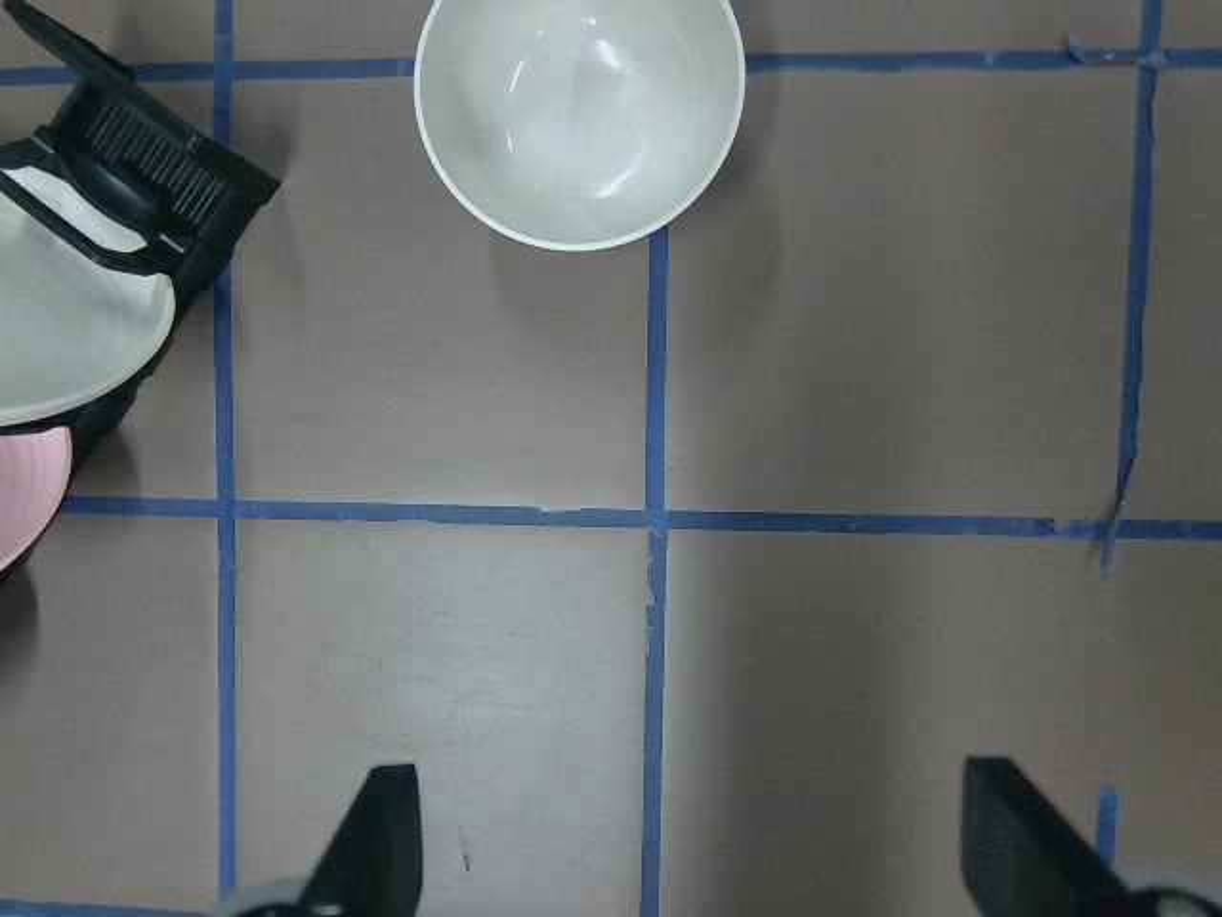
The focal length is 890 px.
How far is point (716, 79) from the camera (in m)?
0.412
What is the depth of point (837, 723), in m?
0.473
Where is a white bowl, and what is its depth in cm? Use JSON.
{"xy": [579, 119], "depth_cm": 45.5}
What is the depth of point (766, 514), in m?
0.469
